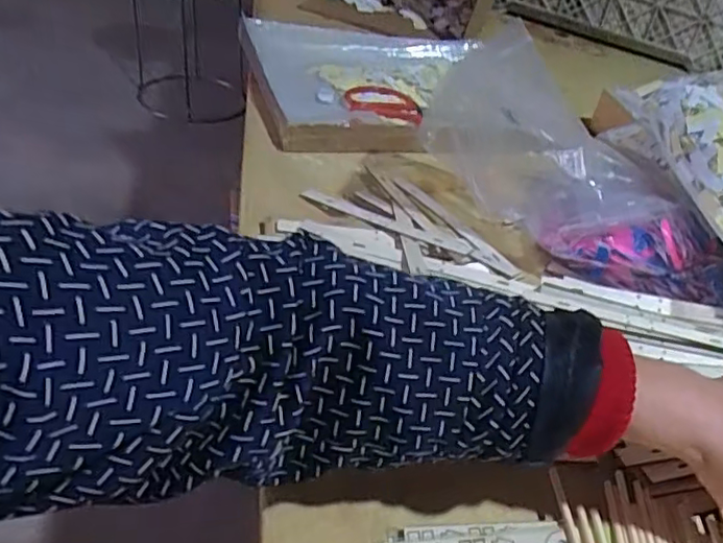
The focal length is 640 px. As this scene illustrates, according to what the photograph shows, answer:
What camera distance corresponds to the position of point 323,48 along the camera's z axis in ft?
3.125

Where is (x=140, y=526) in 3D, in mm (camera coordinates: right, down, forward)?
(-327, 389, 1039)

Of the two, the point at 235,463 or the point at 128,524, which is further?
the point at 128,524

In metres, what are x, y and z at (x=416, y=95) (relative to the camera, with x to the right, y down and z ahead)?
(0.079, -0.241, 0.869)

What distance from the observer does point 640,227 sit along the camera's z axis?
21.38 inches

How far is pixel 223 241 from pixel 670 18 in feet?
3.885

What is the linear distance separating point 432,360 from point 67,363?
150 millimetres

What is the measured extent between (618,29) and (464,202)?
0.758 meters

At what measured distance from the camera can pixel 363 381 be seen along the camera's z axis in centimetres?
30.2

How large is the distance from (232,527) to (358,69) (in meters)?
0.712

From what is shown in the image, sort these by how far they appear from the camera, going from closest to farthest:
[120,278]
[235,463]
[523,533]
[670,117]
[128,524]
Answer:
[120,278]
[235,463]
[523,533]
[670,117]
[128,524]

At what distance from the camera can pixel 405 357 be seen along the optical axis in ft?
0.996

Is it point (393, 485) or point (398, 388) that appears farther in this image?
point (393, 485)

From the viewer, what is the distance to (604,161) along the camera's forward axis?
60.7cm

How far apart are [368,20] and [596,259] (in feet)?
2.293

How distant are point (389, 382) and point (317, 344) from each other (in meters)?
0.038

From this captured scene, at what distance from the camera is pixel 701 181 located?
53.0 cm

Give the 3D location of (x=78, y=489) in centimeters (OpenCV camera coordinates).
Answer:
(-10.9, 8.6, 27.4)

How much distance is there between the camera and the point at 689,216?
54.8 cm

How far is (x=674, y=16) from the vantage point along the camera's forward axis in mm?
1152

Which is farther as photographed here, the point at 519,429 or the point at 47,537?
the point at 47,537

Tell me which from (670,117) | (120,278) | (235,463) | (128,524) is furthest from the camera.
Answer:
(128,524)

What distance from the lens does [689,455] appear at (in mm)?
308
